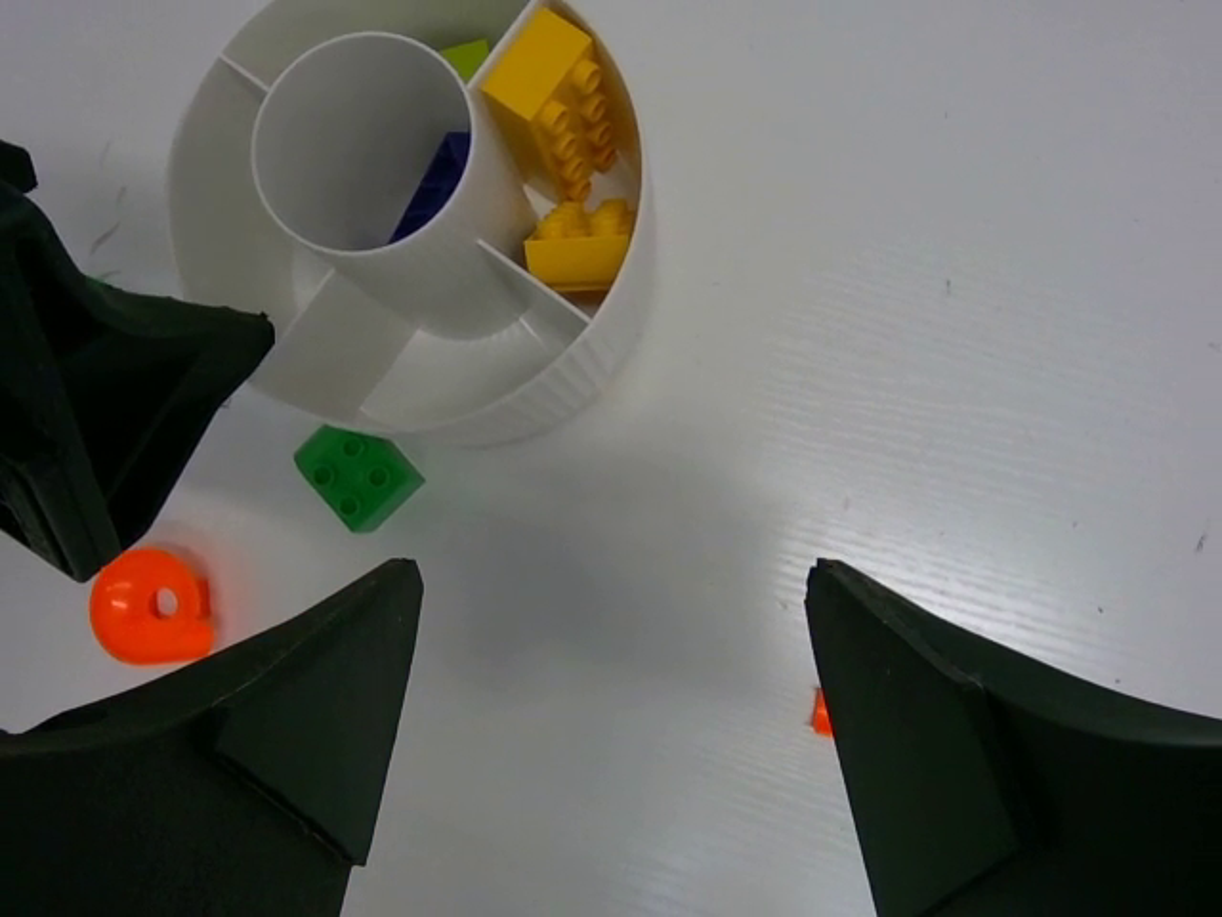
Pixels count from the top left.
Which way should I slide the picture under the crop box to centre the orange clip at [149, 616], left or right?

right

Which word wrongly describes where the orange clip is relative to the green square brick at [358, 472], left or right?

right

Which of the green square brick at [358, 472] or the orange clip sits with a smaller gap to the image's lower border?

the orange clip

